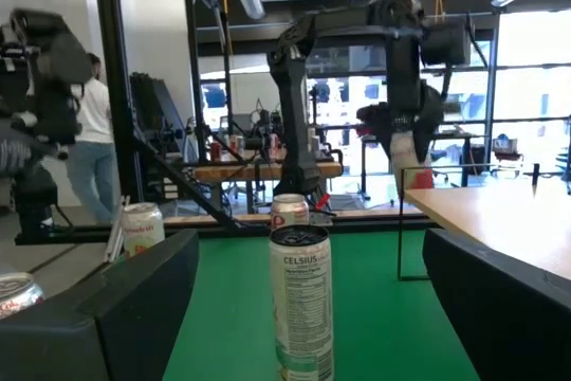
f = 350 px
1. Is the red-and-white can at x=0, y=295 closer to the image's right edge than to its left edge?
no
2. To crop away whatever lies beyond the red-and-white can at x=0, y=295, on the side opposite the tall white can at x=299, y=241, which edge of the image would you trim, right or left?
left
